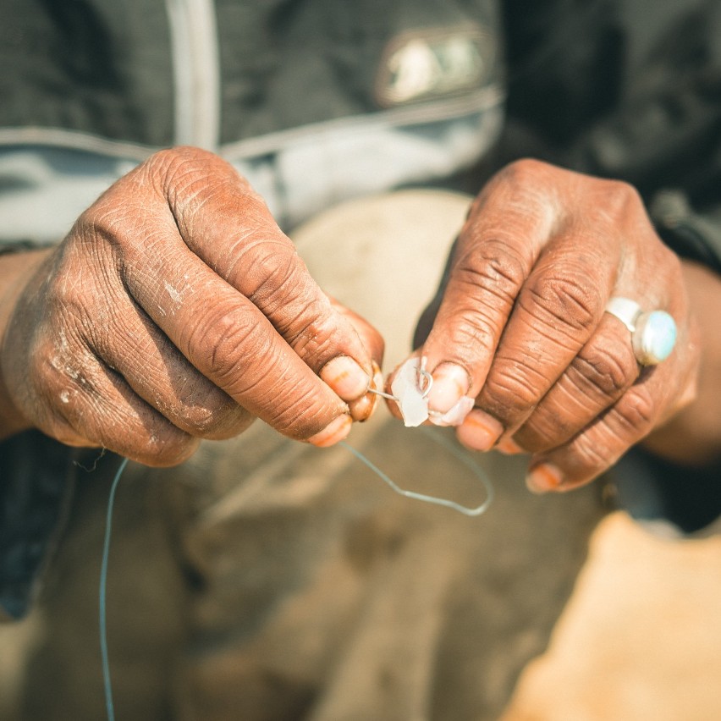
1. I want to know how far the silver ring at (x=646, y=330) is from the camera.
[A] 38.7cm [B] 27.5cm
B
